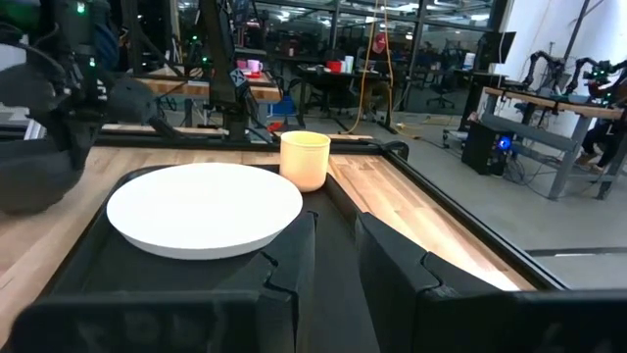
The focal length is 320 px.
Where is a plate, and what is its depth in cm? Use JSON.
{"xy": [199, 211], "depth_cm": 45.2}
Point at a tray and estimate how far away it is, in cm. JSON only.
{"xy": [105, 266], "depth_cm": 33.8}
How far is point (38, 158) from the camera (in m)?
0.388
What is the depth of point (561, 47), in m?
3.301
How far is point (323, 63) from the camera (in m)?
3.636
